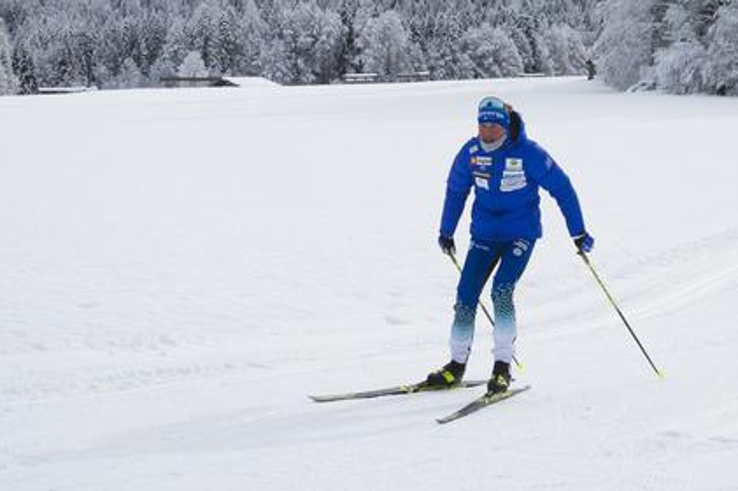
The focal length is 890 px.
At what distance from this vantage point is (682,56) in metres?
49.4

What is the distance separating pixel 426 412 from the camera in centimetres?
694

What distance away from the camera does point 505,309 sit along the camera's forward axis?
7216mm

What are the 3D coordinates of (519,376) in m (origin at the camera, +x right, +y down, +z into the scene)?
(1.34, 1.09, 7.72)

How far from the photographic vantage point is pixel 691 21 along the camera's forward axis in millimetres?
50040

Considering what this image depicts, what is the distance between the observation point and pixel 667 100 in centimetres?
4659

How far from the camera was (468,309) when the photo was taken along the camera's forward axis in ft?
24.2

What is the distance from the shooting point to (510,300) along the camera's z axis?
718cm

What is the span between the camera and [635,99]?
161 feet

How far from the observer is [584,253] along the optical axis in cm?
722
